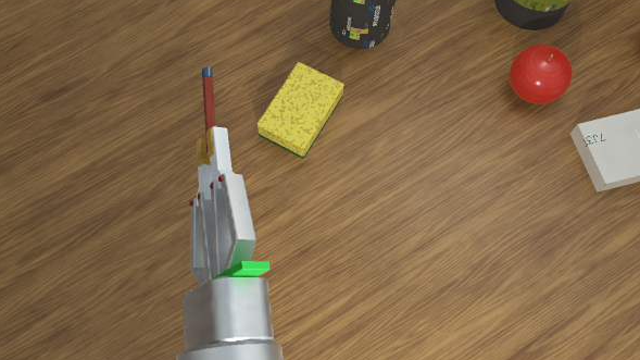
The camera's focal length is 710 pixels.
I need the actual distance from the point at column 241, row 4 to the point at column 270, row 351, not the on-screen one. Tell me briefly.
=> The point at column 241, row 4 and the point at column 270, row 351 are 54.8 cm apart.
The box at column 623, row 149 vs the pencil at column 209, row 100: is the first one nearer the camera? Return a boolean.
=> false
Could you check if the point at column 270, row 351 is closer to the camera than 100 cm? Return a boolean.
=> true
